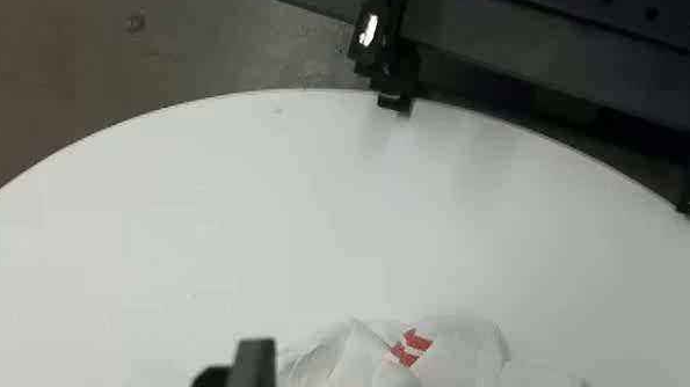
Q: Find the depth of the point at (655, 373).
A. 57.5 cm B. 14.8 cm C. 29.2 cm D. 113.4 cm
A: A. 57.5 cm
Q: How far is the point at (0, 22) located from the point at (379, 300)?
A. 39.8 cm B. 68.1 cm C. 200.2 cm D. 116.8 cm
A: D. 116.8 cm
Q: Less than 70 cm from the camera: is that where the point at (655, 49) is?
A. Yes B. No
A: A. Yes
